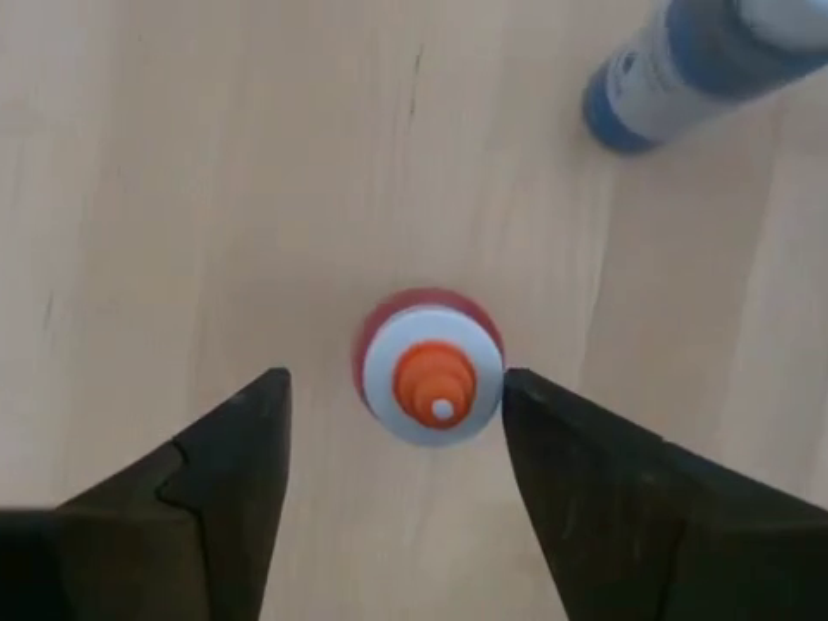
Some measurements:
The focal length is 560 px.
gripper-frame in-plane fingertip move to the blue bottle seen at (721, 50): 2.9 inches to the right, 2.6 inches up.
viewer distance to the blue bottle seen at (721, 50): 4.8 inches.
